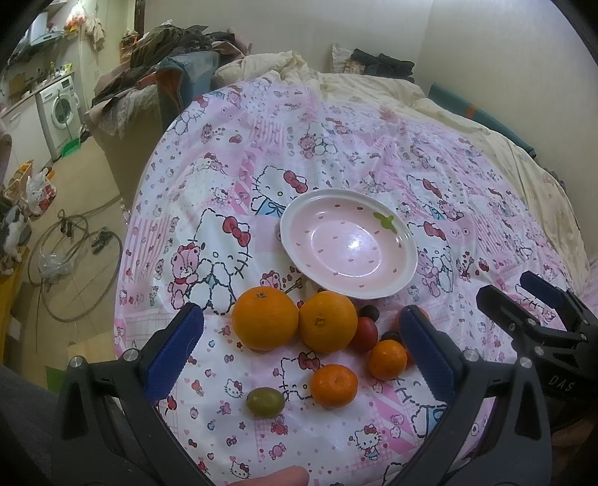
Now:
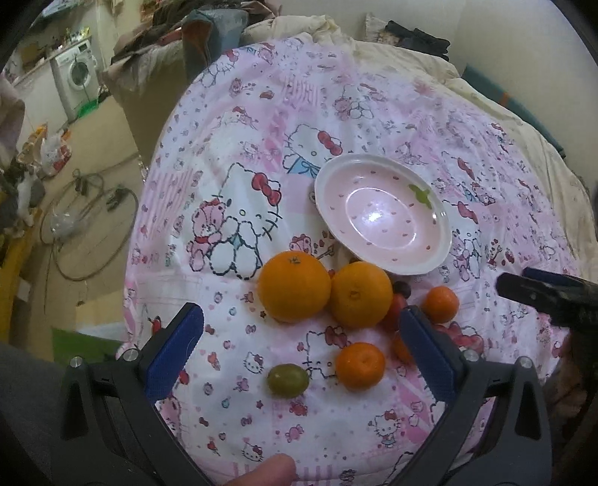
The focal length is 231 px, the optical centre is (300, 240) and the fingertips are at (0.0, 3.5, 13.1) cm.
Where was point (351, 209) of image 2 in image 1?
[316, 244]
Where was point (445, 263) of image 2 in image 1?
[413, 283]
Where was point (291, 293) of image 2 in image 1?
[262, 324]
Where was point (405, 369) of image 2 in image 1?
[381, 386]
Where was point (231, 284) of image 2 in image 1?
[209, 320]
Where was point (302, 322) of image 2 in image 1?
[276, 350]
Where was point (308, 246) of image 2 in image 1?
[277, 282]
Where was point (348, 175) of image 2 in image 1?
[312, 212]
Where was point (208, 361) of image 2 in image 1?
[192, 388]
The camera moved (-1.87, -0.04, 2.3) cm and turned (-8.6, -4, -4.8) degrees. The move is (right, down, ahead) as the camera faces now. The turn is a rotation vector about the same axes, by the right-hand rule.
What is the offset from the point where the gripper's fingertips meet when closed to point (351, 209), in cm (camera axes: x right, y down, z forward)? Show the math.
In image 1: (316, 244)
Lens distortion: too large to triangulate
Estimated depth ≈ 29.5 cm
Right of the camera ≈ 6.7 cm
Down from the camera ≈ -3.9 cm
Offset = (right, down, depth) - fingertips = (6.7, -3.9, 29.5) - (0.0, 3.5, 13.1) = (6.7, -7.4, 16.4) cm
Would closing now pinch that exact spot? no
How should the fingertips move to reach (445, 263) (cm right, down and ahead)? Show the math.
In image 1: (413, 283)
Lens distortion: too large to triangulate
Estimated depth ≈ 26.1 cm
Right of the camera ≈ 19.3 cm
Down from the camera ≈ 3.1 cm
Offset = (right, down, depth) - fingertips = (19.3, 3.1, 26.1) - (0.0, 3.5, 13.1) = (19.3, -0.4, 13.0) cm
Would closing now pinch that exact spot? no
